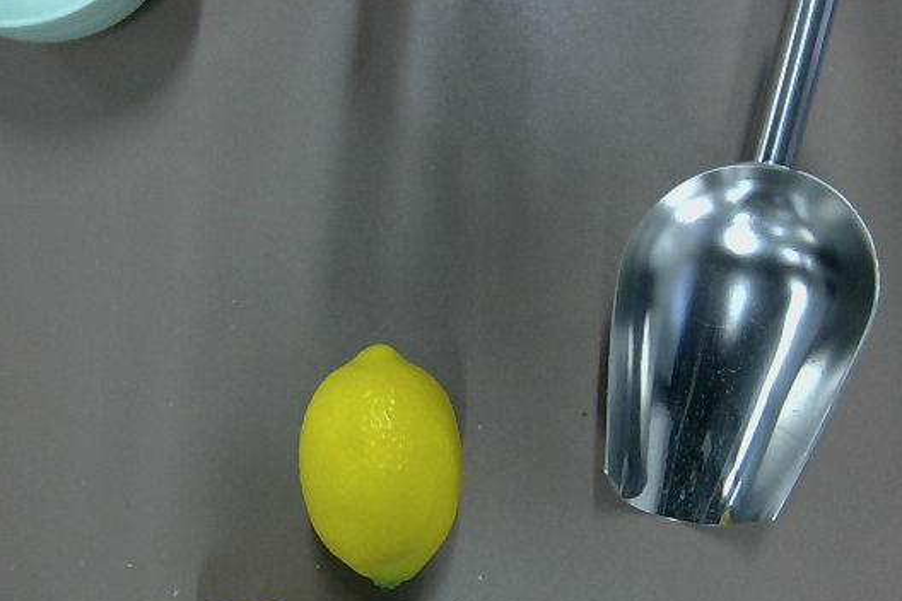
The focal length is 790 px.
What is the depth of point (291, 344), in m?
0.36
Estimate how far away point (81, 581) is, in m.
0.35
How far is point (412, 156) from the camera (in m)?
0.37
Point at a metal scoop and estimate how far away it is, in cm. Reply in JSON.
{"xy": [737, 352], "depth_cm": 31.8}
